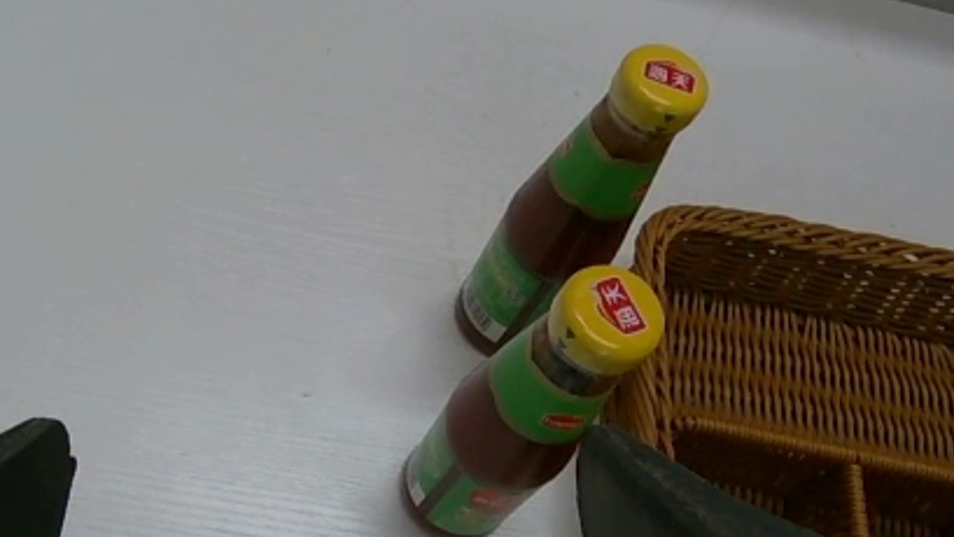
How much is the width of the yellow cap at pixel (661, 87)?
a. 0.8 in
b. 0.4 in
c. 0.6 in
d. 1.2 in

d

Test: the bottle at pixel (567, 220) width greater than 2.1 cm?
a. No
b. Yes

b

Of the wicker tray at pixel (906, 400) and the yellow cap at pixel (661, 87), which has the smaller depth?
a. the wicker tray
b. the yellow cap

b

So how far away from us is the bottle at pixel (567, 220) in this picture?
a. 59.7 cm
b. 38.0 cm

b

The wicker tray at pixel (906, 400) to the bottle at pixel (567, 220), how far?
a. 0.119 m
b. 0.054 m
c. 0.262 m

c

